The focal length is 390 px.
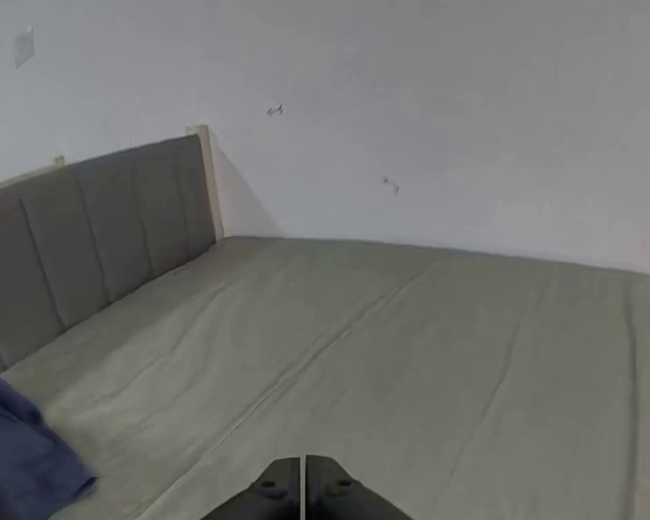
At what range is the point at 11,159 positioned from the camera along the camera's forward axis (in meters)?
1.734

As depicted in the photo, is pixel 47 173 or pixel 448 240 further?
pixel 448 240

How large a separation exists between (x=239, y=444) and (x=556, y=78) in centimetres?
102.9

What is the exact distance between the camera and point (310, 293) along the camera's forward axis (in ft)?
2.787

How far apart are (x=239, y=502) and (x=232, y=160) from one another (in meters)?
1.251

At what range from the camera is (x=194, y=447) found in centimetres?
44.5

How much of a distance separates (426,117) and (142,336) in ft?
2.823

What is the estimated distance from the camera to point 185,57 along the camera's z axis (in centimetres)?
115.1

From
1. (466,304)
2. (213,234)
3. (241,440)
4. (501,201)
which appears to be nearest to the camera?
(241,440)

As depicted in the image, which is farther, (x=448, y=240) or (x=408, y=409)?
(x=448, y=240)

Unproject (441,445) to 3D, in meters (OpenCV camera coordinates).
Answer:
(0.146, 0.223, 0.429)

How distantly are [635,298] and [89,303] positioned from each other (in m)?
1.297

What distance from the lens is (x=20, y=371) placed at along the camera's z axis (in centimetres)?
61.4

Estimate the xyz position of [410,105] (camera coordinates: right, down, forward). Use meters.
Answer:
(0.226, -0.408, 0.977)

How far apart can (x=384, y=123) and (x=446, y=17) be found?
332 millimetres

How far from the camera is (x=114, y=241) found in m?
0.900

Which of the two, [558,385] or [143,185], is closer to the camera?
[558,385]

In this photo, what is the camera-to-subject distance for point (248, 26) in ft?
3.416

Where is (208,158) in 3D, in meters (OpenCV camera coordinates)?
(-0.377, -0.339, 1.230)

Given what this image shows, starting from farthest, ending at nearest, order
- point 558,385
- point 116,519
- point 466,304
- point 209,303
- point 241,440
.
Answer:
1. point 209,303
2. point 466,304
3. point 558,385
4. point 241,440
5. point 116,519

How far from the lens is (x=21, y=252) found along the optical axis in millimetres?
656

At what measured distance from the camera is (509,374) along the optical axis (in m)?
0.542

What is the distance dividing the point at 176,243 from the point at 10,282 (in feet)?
1.748
